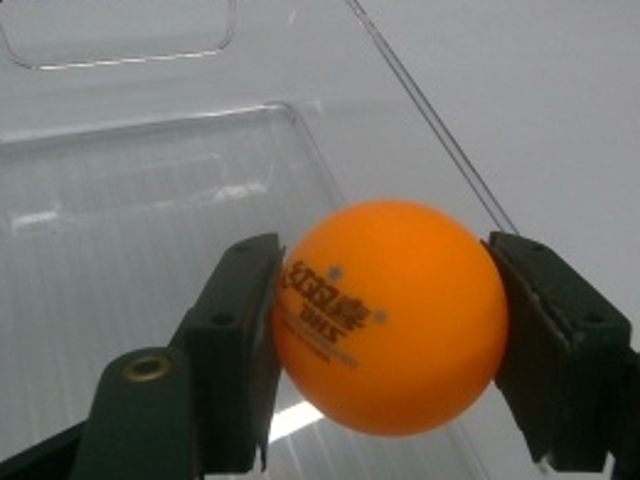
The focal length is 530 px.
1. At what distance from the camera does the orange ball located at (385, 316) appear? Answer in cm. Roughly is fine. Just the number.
7
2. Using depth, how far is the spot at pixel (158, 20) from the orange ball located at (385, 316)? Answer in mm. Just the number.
270
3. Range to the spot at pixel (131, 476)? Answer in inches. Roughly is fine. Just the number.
2
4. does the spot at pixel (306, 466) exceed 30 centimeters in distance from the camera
No
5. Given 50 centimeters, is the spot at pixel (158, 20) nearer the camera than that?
Yes
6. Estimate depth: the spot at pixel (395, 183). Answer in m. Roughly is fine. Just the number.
0.25
